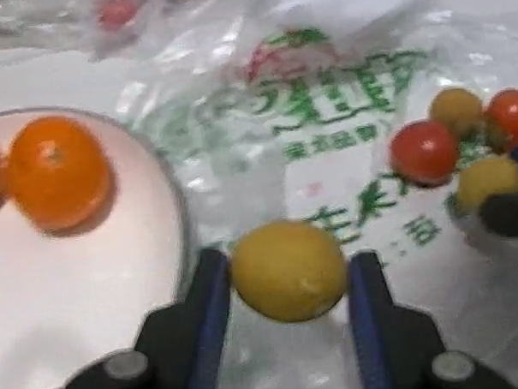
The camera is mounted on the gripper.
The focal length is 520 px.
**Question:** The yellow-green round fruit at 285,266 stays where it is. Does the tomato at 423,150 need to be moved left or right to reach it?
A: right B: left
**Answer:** B

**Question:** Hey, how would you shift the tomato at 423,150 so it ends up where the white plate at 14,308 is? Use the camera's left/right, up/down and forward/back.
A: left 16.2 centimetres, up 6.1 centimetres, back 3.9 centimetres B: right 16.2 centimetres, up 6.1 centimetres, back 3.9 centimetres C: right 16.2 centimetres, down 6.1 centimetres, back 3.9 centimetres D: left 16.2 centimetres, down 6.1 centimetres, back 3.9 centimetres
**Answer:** D

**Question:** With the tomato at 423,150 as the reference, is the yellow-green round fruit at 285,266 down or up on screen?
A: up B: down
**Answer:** B

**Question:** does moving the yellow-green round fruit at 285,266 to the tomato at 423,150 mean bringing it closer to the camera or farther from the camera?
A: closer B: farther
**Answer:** B

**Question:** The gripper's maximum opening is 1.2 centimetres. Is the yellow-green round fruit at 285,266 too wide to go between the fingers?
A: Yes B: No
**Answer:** A

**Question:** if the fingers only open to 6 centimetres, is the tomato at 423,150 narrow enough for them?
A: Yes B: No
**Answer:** A

